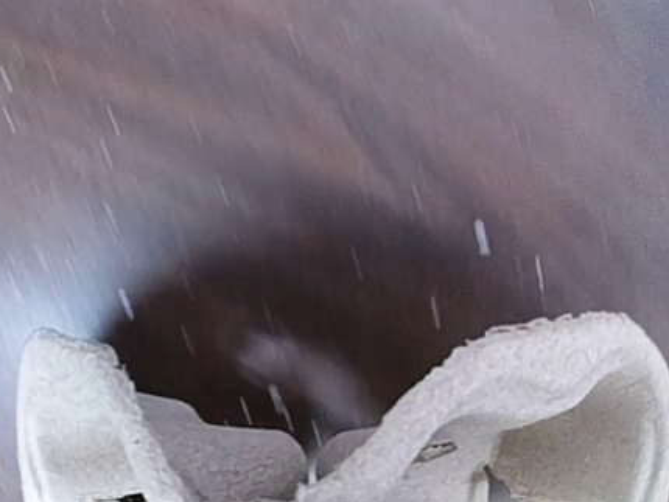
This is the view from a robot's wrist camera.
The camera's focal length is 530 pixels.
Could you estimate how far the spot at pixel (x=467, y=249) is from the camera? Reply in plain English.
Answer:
15.3 centimetres or so.
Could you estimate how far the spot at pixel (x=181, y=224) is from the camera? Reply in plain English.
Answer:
15.1 centimetres or so.
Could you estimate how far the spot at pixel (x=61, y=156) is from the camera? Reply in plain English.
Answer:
15.0 centimetres or so.
